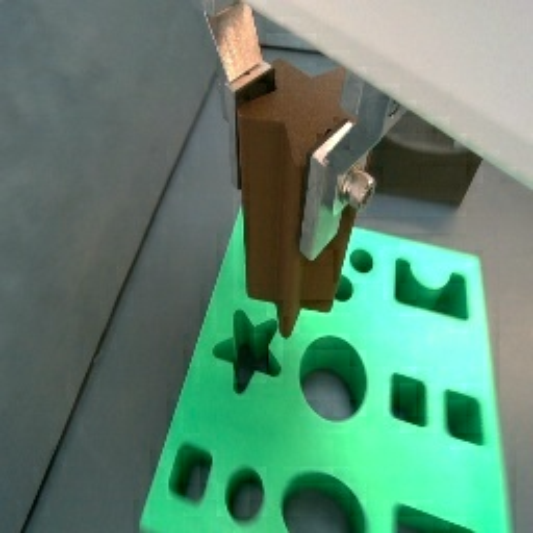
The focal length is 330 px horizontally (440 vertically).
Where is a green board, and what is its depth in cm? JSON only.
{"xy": [415, 442], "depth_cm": 23.4}
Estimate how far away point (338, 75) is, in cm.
14.5
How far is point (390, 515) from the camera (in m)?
0.215
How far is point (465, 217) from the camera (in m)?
0.393
